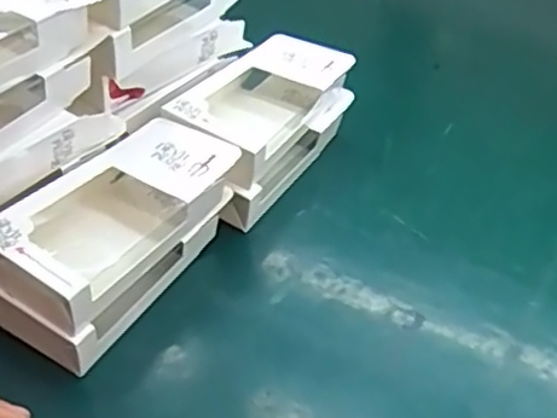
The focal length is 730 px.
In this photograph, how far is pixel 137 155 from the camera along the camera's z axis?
59.1cm

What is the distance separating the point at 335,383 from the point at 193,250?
16.5 centimetres

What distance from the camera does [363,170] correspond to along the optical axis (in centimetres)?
70.3

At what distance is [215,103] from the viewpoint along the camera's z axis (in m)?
0.671

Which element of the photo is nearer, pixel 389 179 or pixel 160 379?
pixel 160 379

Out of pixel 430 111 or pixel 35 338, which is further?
pixel 430 111

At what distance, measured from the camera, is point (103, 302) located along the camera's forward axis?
1.676 feet

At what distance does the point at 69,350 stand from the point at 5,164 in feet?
0.452

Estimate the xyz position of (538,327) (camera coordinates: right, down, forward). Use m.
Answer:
(0.206, 0.094, 0.571)

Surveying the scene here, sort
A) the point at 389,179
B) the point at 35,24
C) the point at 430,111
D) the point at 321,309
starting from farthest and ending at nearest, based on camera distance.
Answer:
the point at 430,111 → the point at 389,179 → the point at 321,309 → the point at 35,24

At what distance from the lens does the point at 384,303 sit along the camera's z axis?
0.574 metres

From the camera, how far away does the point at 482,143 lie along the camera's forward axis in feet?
2.435

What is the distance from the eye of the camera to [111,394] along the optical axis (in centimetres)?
52.8

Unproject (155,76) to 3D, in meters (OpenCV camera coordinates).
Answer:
(-0.105, -0.113, 0.628)

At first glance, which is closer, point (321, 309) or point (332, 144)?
point (321, 309)

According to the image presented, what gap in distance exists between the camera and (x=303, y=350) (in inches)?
21.09

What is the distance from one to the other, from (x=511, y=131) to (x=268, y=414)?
42.9cm

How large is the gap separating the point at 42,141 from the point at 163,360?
18.2cm

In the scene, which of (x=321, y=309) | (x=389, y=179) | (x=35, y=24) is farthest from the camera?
(x=389, y=179)

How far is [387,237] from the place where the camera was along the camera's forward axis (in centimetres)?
63.6

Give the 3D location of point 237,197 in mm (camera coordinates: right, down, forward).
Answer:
(-34, -10, 615)

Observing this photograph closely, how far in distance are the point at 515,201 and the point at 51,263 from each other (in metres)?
0.418

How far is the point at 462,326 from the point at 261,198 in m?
0.200
